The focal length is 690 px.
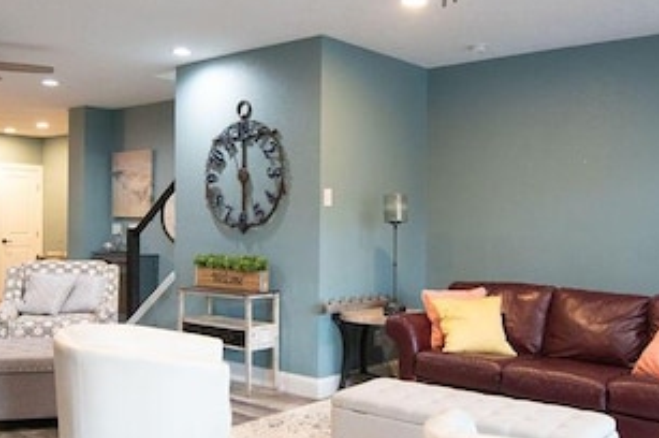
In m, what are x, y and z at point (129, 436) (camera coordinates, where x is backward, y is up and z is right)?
(-2.74, -0.87, -0.80)

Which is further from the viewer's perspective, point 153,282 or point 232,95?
point 153,282

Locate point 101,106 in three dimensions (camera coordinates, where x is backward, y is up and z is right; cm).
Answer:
(-840, 137, -277)

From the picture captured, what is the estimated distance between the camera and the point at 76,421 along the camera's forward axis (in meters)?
2.76

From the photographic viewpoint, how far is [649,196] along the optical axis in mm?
5057

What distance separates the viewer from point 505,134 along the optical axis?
5.76 meters

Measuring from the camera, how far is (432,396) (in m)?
3.52

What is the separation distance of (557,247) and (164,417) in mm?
3708

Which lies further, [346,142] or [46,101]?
[46,101]

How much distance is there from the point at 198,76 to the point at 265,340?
7.91 ft

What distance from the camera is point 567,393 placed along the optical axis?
381 centimetres

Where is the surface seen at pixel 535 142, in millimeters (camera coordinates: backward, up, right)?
(-5595, 617, 1671)

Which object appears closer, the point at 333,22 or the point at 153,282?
the point at 333,22

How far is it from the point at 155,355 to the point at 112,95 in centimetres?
550

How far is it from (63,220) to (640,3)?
890 centimetres

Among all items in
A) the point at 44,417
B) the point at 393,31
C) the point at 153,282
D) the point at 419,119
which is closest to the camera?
the point at 44,417

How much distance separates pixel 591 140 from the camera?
5.31 m

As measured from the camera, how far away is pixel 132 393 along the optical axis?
9.00ft

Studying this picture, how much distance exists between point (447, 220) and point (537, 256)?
2.85 feet

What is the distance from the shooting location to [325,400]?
505 cm

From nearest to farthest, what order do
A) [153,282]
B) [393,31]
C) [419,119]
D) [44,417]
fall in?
[44,417], [393,31], [419,119], [153,282]

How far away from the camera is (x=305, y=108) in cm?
520

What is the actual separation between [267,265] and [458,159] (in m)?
1.95
